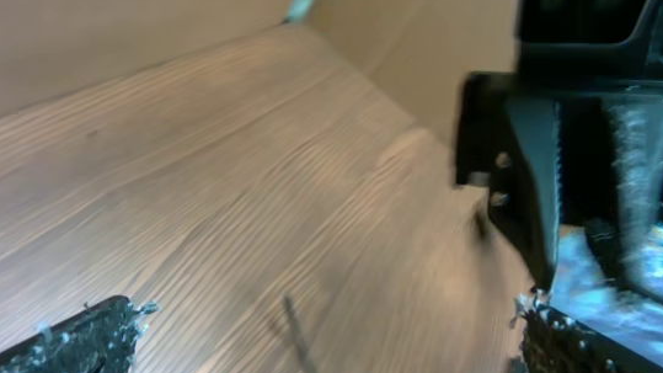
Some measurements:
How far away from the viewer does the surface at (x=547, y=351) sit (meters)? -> 0.086 meters or so.
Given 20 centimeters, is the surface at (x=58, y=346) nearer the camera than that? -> yes
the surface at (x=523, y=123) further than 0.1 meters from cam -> yes
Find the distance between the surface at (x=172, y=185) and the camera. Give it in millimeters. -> About 533 millimeters.
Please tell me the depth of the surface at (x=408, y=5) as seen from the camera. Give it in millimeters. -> Maybe 836 millimeters.
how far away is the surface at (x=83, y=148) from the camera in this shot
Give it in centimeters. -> About 50.2 centimeters.
